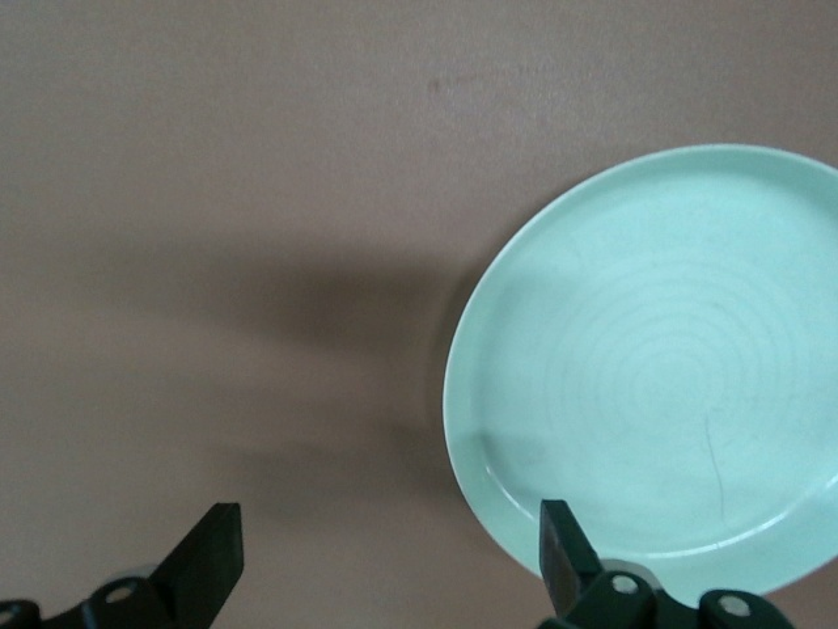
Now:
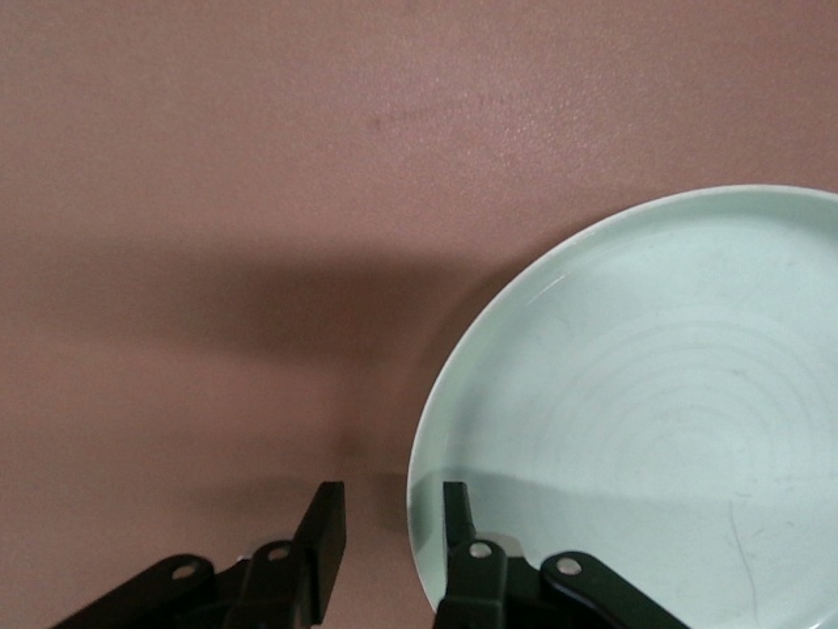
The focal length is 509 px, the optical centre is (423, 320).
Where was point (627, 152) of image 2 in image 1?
[636, 118]
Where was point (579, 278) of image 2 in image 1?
[591, 219]
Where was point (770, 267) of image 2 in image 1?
[748, 218]
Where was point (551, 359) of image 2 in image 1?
[565, 286]
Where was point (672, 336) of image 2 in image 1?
[665, 272]
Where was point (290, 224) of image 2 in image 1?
[360, 164]
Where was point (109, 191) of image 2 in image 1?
[217, 131]
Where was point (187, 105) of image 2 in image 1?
[285, 63]
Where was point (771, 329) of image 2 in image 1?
[747, 270]
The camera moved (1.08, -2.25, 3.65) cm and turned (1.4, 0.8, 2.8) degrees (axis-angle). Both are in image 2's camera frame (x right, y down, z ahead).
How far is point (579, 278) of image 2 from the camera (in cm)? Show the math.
Match in image 1: (591, 219)
Lens distortion: small
With the camera's turn undone = (591, 219) rotated by (-1.4, -0.8, -2.8) degrees = (578, 224)
Shift in y = 224 - 278 = -54 px
Pixels from centre = 224 - 320 = -96 px
Depth = (focal length * move down - pixels from centre * move ahead) / shift = (509 * (-2.25) - (-96) * 3.65) / (-54) = (-1145.25 - (-350.4)) / (-54) = -794.85 / (-54) = 14.7 cm
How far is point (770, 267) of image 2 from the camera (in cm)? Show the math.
Match in image 1: (748, 218)
Lens distortion: small
With the camera's turn undone = (748, 218) rotated by (-1.4, -0.8, -2.8) degrees = (732, 216)
Shift in y = 216 - 267 = -51 px
Pixels from centre = 216 - 320 = -104 px
Depth = (focal length * move down - pixels from centre * move ahead) / shift = (509 * (-2.25) - (-104) * 3.65) / (-51) = (-1145.25 - (-379.6)) / (-51) = -765.65 / (-51) = 15.0 cm
